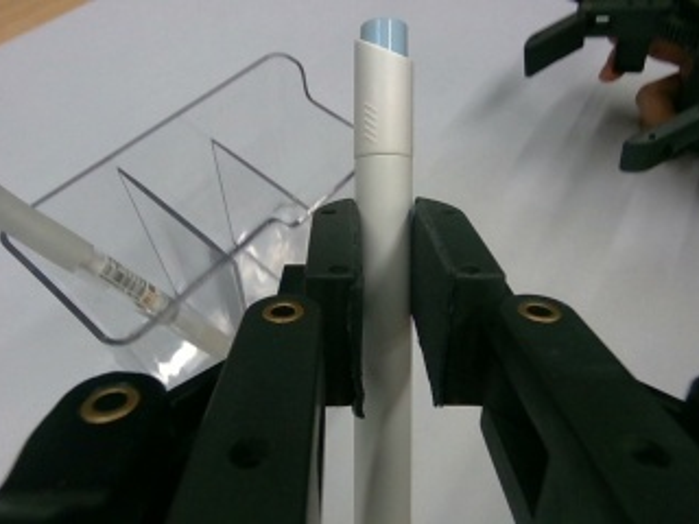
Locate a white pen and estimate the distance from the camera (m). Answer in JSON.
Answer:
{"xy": [383, 219], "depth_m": 0.091}

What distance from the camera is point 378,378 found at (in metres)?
0.093

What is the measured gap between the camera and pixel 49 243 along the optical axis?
0.149 metres

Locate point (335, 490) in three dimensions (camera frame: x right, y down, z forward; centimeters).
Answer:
(-0.6, 10.1, 20.9)

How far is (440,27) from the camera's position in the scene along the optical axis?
40.1cm

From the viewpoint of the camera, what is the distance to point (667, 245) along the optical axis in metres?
0.295

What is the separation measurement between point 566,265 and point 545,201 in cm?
4.8

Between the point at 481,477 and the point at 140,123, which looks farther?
the point at 140,123

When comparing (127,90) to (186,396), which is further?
(127,90)

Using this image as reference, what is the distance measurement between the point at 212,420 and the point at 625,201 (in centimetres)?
33.0

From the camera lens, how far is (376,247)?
0.092 metres

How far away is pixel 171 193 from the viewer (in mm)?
201

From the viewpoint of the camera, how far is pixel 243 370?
0.206ft

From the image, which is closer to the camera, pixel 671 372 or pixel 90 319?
pixel 90 319

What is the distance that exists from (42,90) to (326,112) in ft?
0.782

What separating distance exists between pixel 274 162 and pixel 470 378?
18.9cm

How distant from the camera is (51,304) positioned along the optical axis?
245 mm

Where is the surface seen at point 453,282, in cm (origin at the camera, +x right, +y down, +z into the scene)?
(1.6, 0.3, 7.5)
